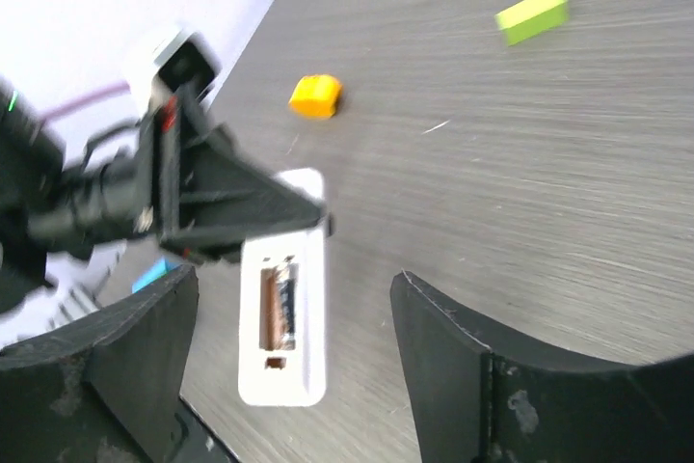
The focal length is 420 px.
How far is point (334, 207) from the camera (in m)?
0.450
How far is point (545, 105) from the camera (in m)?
0.360
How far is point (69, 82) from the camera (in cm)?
62.3
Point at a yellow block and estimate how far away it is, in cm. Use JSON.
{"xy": [315, 96], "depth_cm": 48.9}
